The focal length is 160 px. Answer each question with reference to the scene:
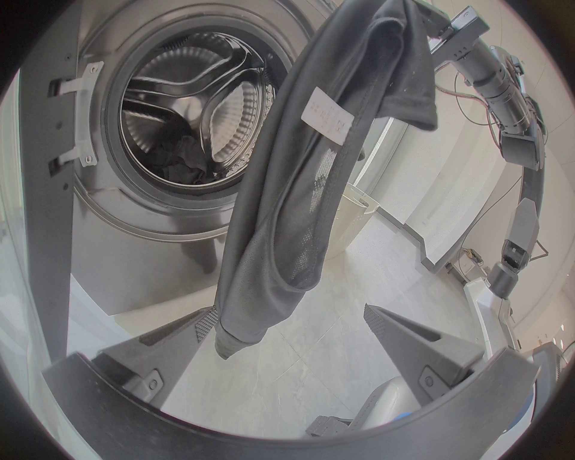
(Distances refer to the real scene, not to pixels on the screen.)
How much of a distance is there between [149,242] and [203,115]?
378mm

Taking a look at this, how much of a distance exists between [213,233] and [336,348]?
527 millimetres

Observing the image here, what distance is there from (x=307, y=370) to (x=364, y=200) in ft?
2.848

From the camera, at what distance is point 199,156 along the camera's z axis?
1.007 feet

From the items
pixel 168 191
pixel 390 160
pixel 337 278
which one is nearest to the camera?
pixel 168 191

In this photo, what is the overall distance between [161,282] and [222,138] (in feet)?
1.504

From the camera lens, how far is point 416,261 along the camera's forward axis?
53.07 inches

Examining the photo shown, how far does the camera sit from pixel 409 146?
62.75 inches

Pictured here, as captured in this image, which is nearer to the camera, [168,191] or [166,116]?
[168,191]

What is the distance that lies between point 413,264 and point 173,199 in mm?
1791

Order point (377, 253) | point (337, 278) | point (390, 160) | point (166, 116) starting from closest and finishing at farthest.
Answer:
1. point (166, 116)
2. point (337, 278)
3. point (377, 253)
4. point (390, 160)

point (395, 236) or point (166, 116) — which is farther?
point (395, 236)

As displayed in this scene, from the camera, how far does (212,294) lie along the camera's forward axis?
1.439 feet

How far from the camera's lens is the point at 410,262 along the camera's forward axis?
4.106 feet

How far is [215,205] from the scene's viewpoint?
0.937 feet

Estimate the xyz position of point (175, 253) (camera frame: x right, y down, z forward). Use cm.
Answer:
(-23.3, 5.1, 28.1)

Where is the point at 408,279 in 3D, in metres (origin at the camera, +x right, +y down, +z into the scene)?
(0.941, 0.387, 0.986)

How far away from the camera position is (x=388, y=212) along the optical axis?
6.874 ft

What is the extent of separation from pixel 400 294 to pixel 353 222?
0.643m

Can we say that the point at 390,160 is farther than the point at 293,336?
Yes

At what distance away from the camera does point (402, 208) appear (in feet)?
6.447

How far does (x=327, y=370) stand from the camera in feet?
1.196

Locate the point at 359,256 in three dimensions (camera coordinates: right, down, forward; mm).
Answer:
(476, 178, 961)
